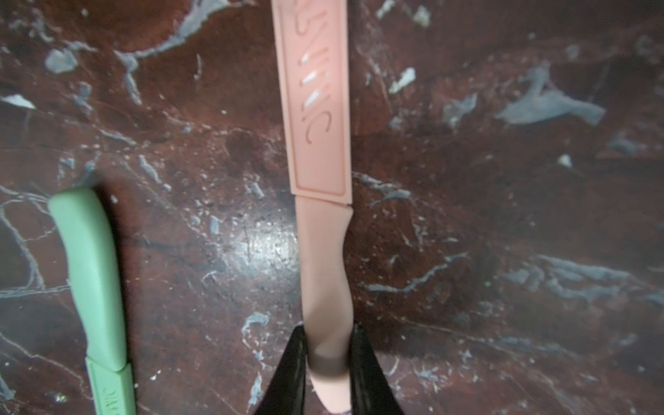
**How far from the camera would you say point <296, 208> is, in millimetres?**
About 82 millimetres.

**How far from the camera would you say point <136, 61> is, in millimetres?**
About 78 millimetres.

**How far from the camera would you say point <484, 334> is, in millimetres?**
About 88 millimetres.

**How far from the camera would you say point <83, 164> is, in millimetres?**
About 93 millimetres.

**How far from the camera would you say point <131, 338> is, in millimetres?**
About 118 millimetres.

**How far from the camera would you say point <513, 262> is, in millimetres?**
About 78 millimetres.

